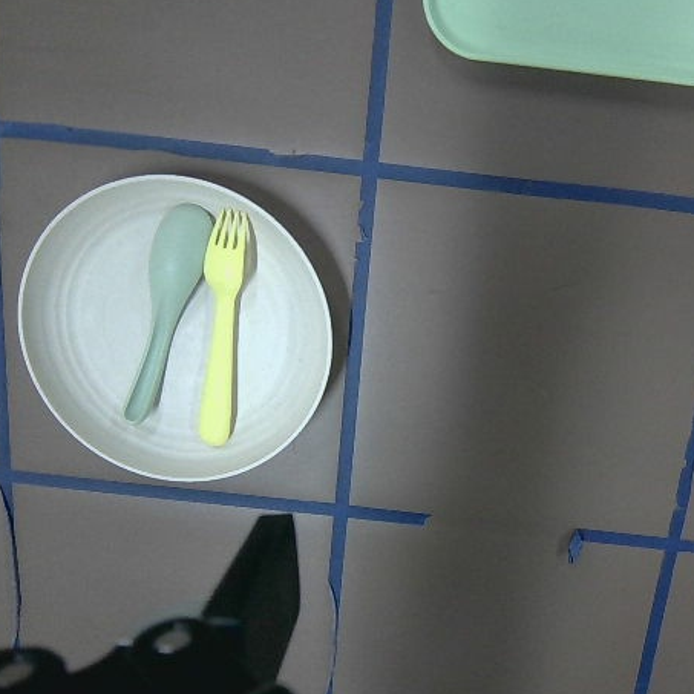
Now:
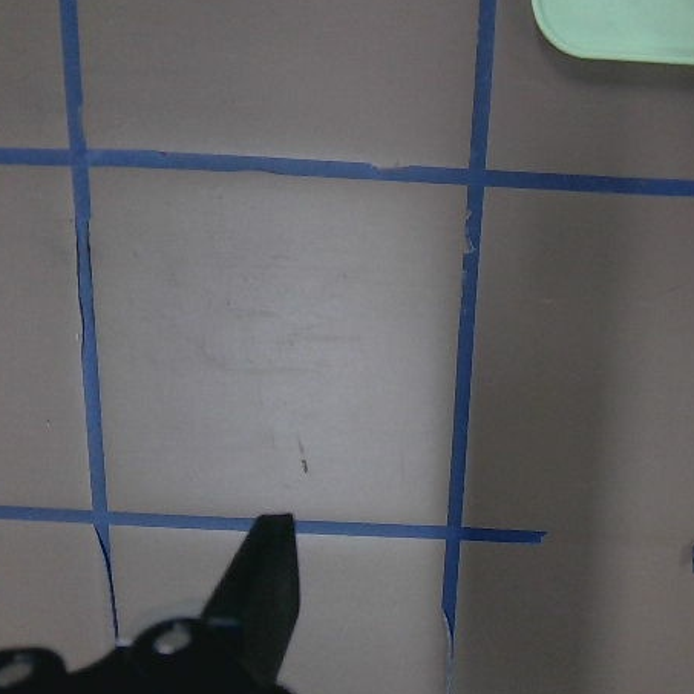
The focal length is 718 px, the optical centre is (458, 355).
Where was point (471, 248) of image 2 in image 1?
[363, 238]
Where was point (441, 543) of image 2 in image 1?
[329, 519]
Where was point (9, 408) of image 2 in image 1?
out of view
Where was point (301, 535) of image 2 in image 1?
[195, 503]
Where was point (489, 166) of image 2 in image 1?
[382, 158]
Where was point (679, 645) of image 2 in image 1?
[556, 631]
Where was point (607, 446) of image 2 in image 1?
[491, 436]
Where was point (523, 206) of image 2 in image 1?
[414, 199]
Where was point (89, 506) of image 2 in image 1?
out of view
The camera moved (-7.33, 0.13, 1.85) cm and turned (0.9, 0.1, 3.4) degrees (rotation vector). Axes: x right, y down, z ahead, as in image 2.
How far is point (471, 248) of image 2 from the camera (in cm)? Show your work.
Same point in image 1: (363, 238)
Lens distortion: small
Corrected for the turn = (363, 238) rotated by (-0.9, -0.1, -3.4) degrees = (356, 255)
Parallax in x = 356 − 471 = -115 px
Pixels from centre = 356 − 458 = -102 px
Depth = (focal length × move right − pixels from centre × move ahead) ÷ parallax = (718 × (-7.33) − (-102) × 1.85) ÷ (-115) = (-5262.94 − (-188.7)) ÷ (-115) = -5074.24 ÷ (-115) = 44.1 cm
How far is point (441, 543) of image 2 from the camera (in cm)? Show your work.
Same point in image 1: (329, 519)
Lens distortion: small
Corrected for the turn = (329, 519) rotated by (-0.9, -0.1, -3.4) degrees = (338, 538)
Parallax in x = 338 − 441 = -103 px
Pixels from centre = 338 − 458 = -120 px
Depth = (focal length × move right − pixels from centre × move ahead) ÷ parallax = (718 × (-7.33) − (-120) × 1.85) ÷ (-103) = (-5262.94 − (-222)) ÷ (-103) = -5040.94 ÷ (-103) = 48.9 cm
